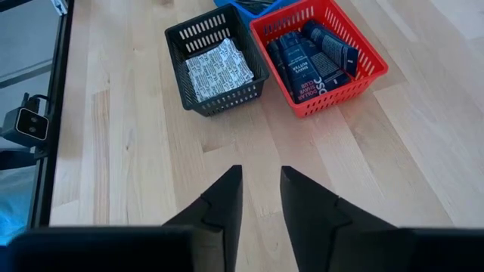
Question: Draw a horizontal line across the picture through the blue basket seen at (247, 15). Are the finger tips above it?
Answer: no

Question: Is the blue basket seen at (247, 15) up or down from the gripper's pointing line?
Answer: up

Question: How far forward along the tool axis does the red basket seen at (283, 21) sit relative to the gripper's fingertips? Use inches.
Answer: around 11 inches

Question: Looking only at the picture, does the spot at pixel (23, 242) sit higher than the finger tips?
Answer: no

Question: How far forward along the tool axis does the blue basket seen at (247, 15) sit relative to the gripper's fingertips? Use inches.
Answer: around 11 inches

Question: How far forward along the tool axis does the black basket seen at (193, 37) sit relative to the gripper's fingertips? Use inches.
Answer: around 12 inches

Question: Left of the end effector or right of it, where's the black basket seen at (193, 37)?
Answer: left

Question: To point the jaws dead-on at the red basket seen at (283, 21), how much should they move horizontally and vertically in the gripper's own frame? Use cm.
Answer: right: 5 centimetres, up: 9 centimetres

